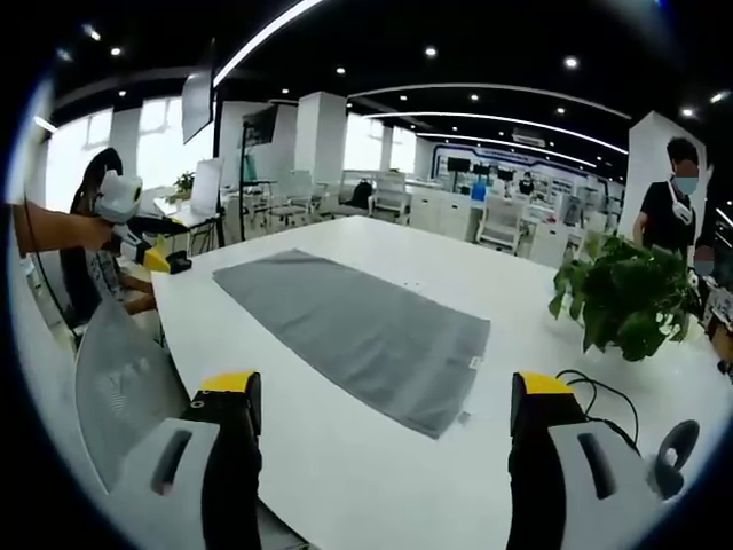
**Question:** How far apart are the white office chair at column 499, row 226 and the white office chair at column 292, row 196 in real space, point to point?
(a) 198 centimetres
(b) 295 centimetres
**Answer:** (b) 295 centimetres

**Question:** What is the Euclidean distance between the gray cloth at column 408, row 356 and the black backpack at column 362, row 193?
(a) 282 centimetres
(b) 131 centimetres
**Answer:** (a) 282 centimetres

